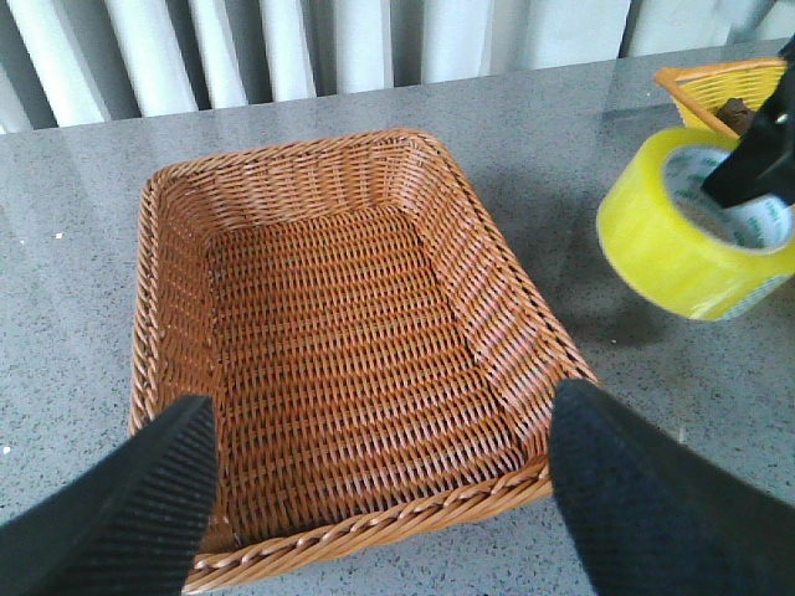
(1) What would you say the width of the brown basket at 332,286 is, in cm?
Solution: 24.1 centimeters
(2) Is the tape at 704,261 farther from the camera than the wicker basket at 699,90, or is it the other way around?
Solution: The wicker basket
